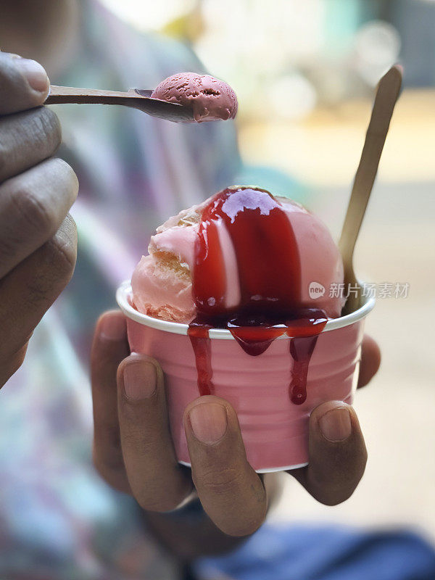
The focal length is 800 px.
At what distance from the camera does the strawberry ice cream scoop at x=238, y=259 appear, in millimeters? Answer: Somewhere near 251 millimeters.
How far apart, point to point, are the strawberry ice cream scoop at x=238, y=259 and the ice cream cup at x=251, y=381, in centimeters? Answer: Best guess: 3.8 centimeters.
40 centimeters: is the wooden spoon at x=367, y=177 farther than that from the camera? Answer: no
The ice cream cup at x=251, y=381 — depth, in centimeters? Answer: It's roughly 24.7 centimeters from the lens.
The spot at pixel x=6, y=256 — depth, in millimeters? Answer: That's 228 millimeters.
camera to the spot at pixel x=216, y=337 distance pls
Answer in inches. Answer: I'd estimate 9.5 inches.
